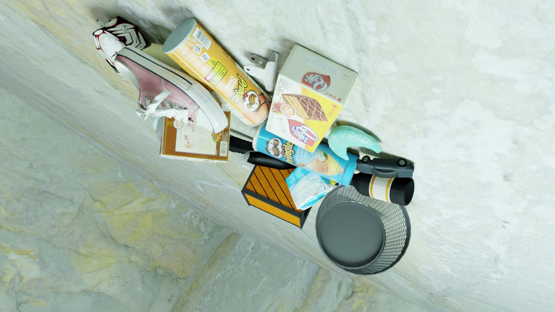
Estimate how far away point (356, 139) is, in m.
0.752
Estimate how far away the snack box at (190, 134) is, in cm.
87.9
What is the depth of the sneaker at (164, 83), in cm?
71.7
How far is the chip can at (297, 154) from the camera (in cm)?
87.8
